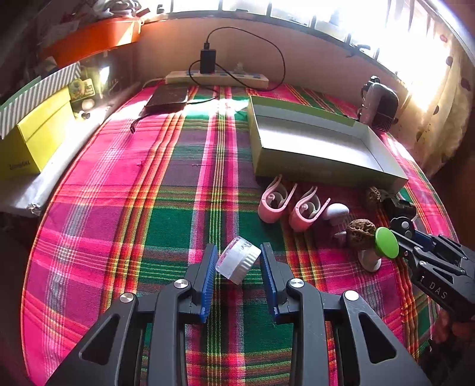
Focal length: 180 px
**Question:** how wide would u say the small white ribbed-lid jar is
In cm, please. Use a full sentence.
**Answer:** From the image, the width of the small white ribbed-lid jar is estimated at 1.9 cm.

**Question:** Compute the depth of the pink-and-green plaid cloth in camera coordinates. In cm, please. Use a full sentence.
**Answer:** Looking through the camera, the pink-and-green plaid cloth is about 14.7 cm away.

